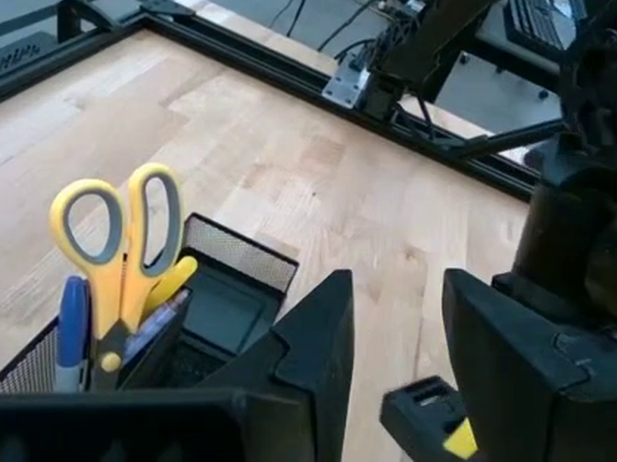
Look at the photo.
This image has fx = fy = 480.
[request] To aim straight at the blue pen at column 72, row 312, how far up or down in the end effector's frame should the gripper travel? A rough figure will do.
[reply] Just 3 inches down.
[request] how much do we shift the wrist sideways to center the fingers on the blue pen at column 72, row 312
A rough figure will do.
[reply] Around 6 inches left.
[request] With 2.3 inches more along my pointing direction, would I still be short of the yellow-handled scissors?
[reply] Yes.
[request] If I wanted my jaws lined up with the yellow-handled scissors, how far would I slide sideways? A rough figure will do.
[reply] 6 inches left, roughly.
